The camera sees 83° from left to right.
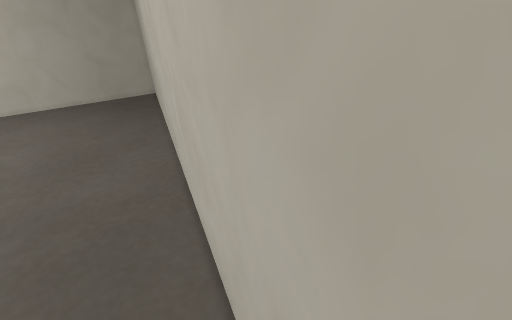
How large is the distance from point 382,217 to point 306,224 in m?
0.09

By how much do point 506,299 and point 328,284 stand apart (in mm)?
135

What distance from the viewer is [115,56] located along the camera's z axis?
388.3cm

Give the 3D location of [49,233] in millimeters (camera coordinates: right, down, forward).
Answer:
(-1016, 361, 1415)

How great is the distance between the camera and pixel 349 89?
143mm

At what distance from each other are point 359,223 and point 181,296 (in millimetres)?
1025

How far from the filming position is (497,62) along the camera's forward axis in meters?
0.08

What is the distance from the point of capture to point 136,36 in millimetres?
3882

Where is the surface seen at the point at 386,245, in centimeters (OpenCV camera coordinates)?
(6.5, 4.3, 14.4)

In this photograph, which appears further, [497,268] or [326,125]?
[326,125]

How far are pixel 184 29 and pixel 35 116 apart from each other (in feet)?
13.04

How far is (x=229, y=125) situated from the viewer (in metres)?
0.40

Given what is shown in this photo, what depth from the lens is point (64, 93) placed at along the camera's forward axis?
12.580ft

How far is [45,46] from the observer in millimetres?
3572

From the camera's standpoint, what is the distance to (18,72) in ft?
11.73

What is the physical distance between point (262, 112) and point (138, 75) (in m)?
4.32

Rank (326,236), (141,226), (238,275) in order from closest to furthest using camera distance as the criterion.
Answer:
(326,236), (238,275), (141,226)

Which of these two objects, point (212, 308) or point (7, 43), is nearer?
point (212, 308)

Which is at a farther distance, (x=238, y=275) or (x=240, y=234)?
(x=238, y=275)

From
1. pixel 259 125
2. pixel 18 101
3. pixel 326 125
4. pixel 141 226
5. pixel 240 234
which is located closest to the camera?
pixel 326 125

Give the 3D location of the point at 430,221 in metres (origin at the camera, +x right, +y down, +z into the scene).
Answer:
(0.070, 0.025, 0.115)

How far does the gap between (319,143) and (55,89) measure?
4577mm

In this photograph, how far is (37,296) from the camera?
1.08 m
